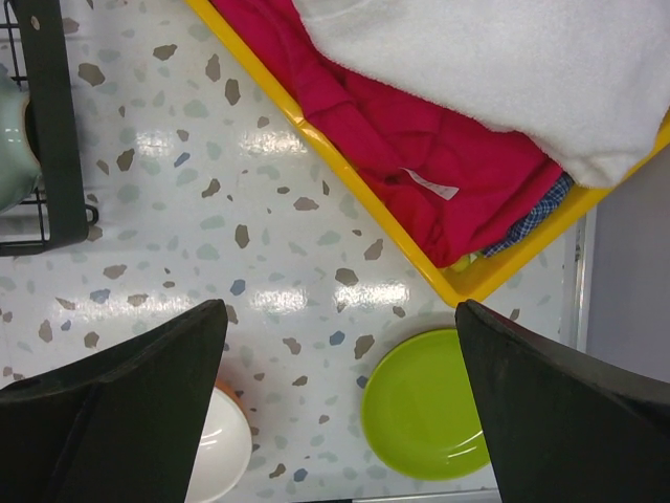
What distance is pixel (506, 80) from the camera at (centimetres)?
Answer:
24.7 centimetres
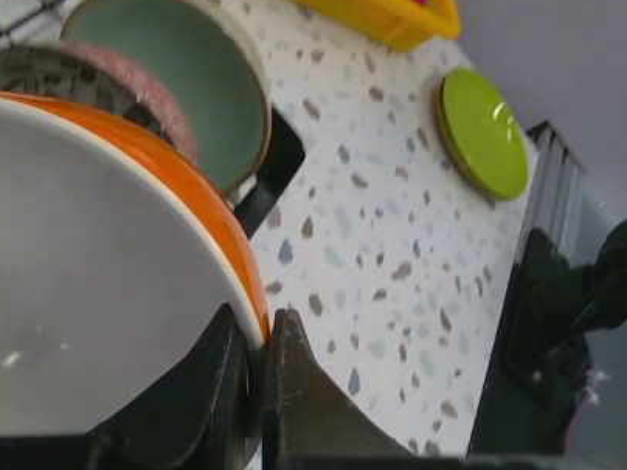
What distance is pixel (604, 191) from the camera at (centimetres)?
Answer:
83.8 centimetres
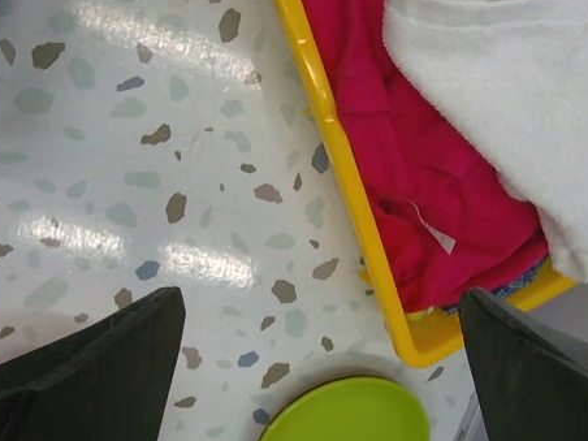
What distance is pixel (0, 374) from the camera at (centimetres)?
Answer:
8.5 centimetres
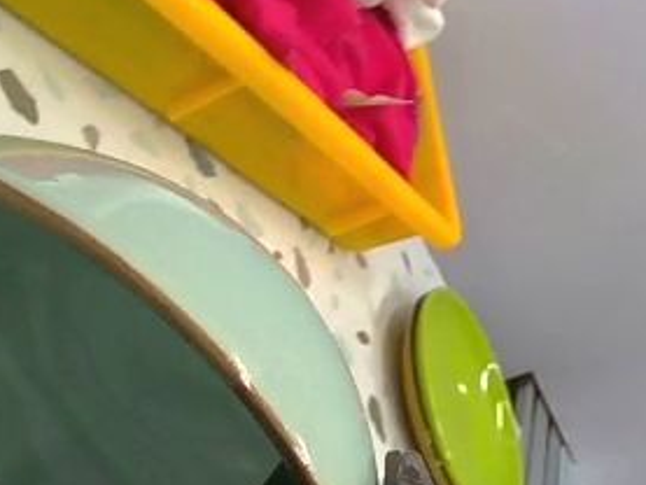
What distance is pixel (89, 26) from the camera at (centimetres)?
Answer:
34.1 centimetres
